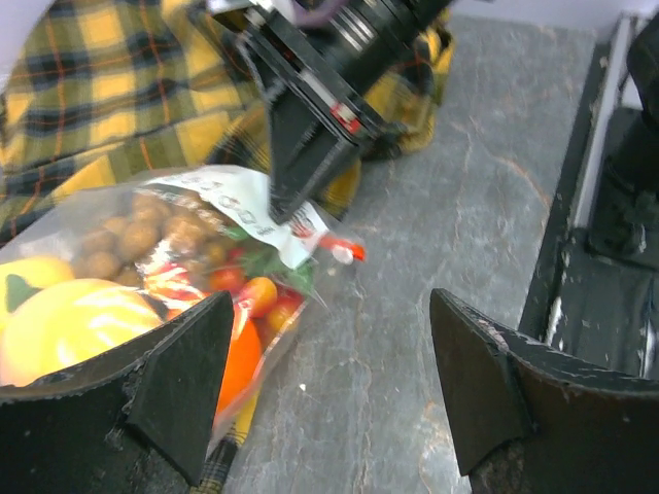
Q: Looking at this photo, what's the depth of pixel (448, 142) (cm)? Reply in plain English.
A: That's 41.8 centimetres.
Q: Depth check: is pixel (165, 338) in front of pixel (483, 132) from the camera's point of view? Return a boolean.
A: True
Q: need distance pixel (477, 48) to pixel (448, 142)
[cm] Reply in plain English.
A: Just about 19.1 centimetres.
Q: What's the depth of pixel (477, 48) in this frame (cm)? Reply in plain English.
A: It's roughly 51.7 centimetres from the lens.
